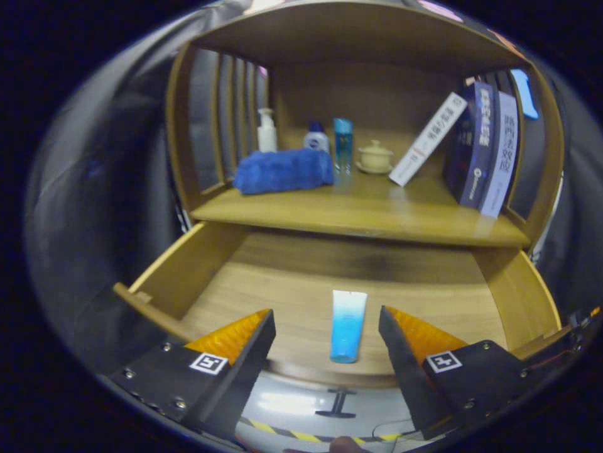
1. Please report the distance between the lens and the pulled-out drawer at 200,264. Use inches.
12.4 inches.
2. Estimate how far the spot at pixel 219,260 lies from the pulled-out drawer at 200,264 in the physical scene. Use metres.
0.053 metres.
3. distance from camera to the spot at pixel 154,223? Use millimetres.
604 millimetres.
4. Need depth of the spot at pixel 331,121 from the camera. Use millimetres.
491 millimetres.
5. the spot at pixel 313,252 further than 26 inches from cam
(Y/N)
N.
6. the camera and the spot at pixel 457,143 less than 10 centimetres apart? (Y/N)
N.
